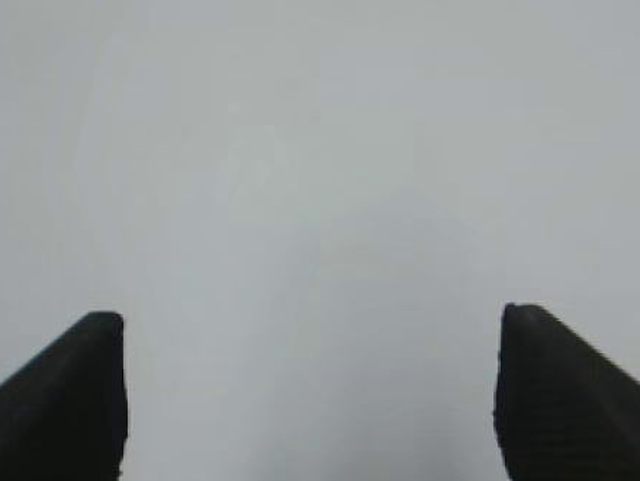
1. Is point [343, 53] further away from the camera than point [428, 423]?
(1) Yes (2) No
(1)
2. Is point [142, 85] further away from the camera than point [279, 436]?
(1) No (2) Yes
(2)
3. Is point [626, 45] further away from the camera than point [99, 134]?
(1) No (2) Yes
(2)
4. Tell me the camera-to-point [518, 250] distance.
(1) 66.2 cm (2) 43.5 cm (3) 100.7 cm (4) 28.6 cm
(2)
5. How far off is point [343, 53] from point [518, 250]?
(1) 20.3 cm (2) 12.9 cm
(1)
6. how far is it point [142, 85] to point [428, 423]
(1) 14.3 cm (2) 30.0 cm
(2)
